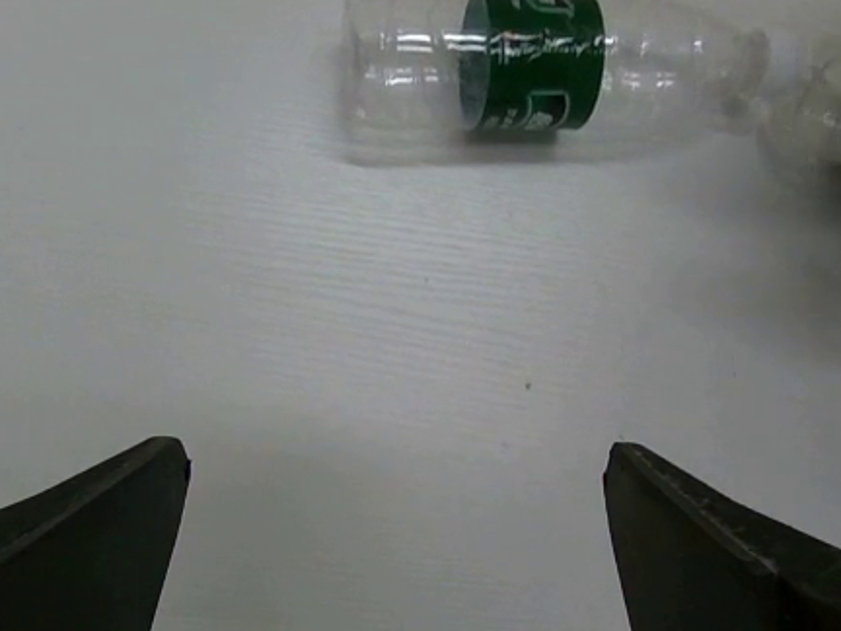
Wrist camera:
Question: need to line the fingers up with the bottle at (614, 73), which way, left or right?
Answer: right

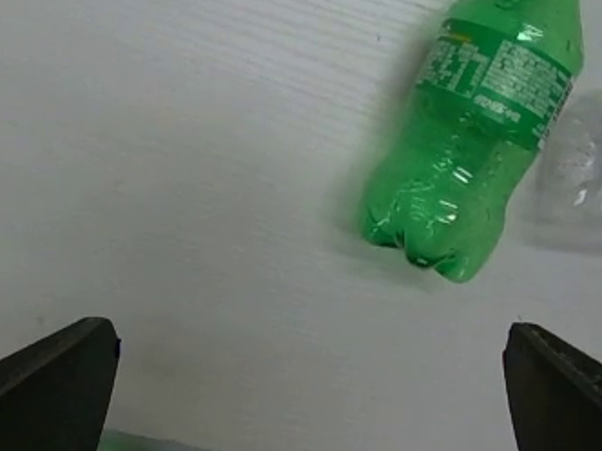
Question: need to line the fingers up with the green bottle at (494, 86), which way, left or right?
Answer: right

